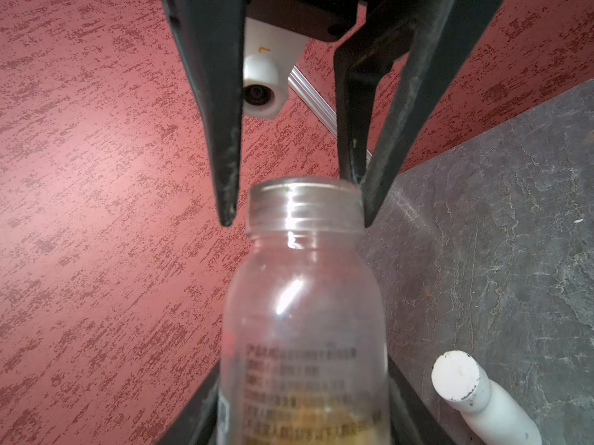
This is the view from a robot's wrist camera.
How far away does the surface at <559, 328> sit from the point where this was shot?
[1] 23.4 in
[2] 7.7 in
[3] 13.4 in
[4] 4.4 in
2
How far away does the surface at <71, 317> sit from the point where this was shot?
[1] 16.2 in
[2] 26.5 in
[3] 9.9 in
1
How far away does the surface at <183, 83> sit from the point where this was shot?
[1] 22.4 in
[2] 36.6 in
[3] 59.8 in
1
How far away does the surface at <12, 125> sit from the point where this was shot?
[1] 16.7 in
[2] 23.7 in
1
